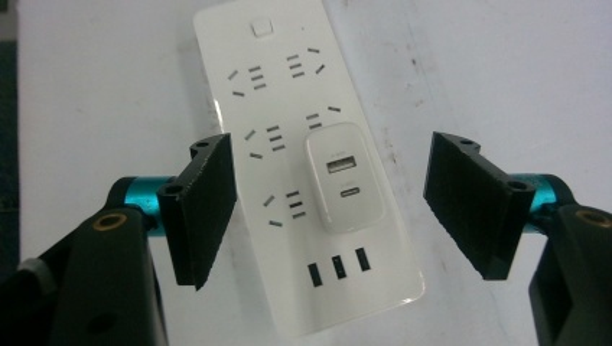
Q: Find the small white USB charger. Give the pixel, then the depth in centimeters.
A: (342,176), 18 cm
